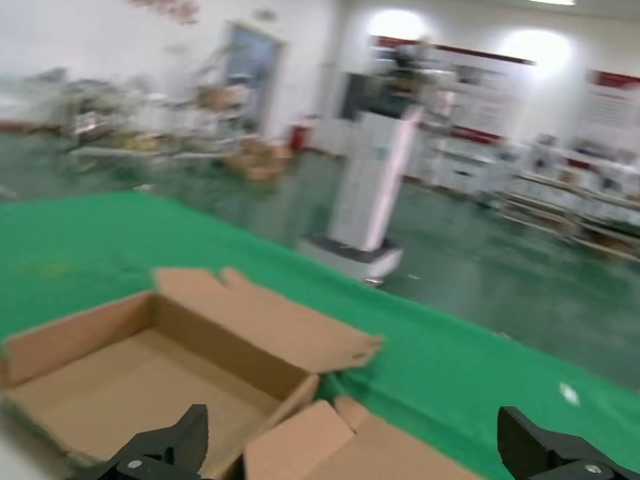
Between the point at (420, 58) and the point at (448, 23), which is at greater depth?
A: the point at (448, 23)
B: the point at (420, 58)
A
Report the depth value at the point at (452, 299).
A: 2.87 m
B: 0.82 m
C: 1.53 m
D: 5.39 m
A
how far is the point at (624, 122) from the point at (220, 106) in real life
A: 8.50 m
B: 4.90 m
B
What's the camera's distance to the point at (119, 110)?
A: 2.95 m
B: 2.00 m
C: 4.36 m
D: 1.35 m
C
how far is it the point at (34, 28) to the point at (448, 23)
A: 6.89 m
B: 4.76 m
B
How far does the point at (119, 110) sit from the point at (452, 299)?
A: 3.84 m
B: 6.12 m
A
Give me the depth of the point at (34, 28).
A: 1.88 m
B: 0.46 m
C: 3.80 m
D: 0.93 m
C
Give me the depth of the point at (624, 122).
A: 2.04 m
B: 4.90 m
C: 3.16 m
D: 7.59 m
B
